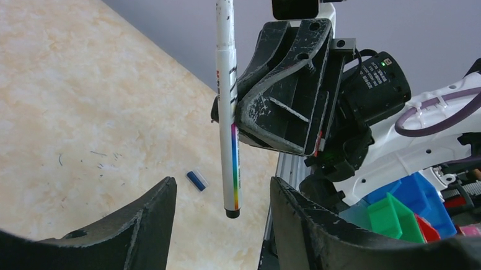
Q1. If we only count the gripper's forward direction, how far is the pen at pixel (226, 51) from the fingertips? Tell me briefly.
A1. 3.1 centimetres forward.

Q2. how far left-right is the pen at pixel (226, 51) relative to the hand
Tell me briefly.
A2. It comes to 0.2 centimetres right.

